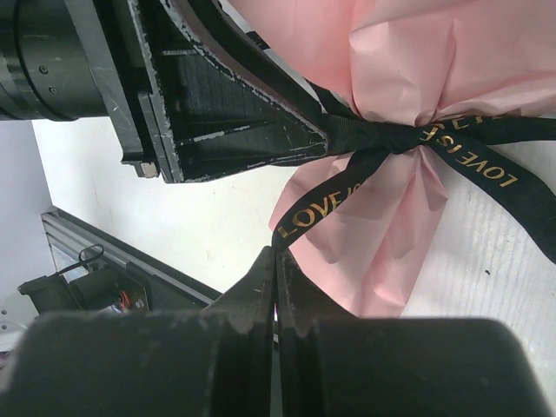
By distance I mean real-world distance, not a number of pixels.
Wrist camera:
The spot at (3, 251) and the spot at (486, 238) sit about 85.7 cm from each other.
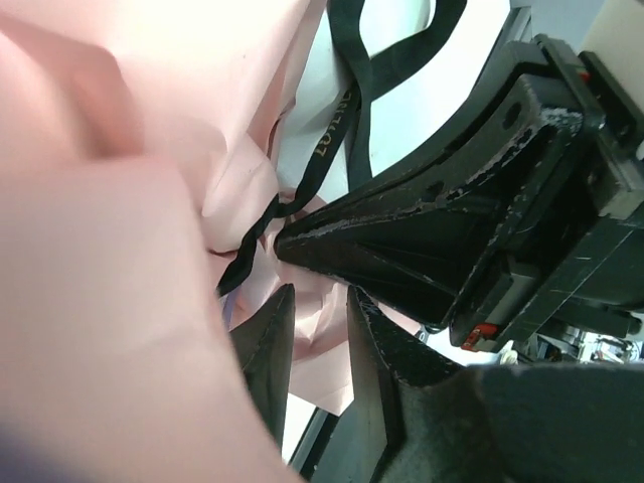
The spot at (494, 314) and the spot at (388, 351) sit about 7.9 cm from each other.
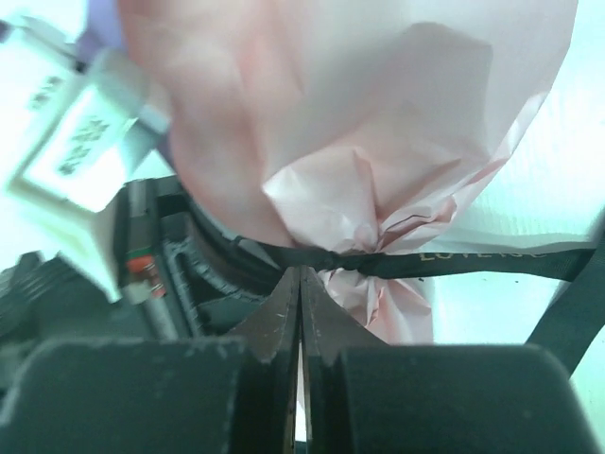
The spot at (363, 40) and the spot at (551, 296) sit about 16.7 cm from each other.
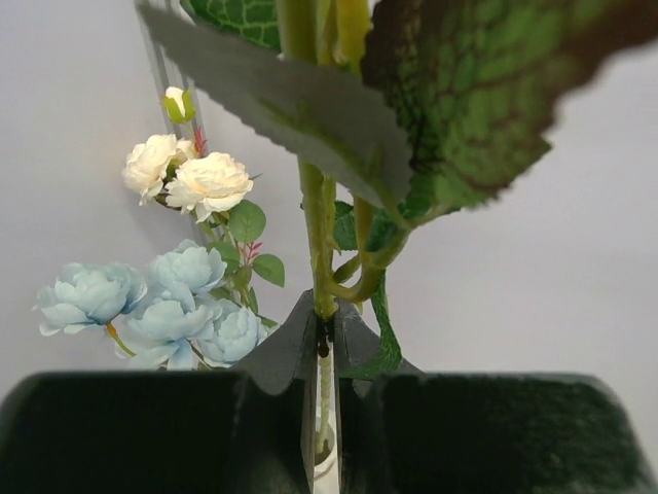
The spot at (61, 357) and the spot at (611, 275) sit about 53.2 cm from each other.
